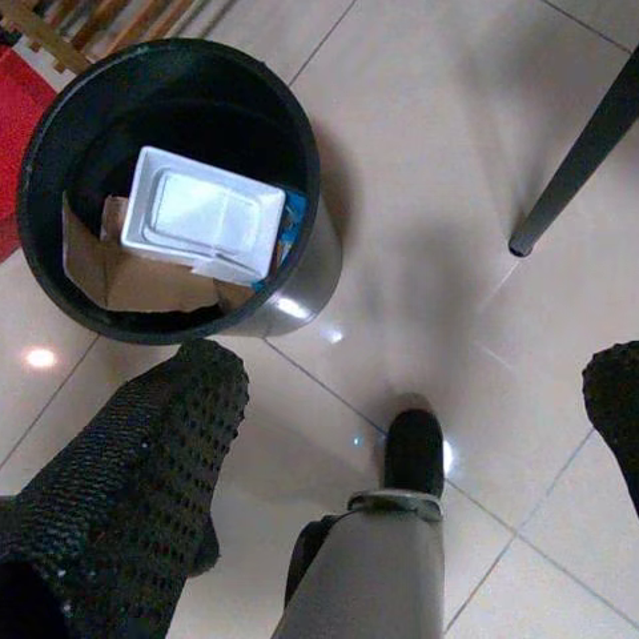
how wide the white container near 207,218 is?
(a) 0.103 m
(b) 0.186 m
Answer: (a) 0.103 m
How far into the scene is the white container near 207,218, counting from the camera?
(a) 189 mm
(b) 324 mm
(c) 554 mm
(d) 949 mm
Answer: (c) 554 mm
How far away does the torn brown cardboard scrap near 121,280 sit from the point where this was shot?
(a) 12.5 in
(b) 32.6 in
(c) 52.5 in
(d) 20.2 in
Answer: (d) 20.2 in
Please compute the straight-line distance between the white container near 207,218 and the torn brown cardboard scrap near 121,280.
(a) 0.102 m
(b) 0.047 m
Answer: (a) 0.102 m
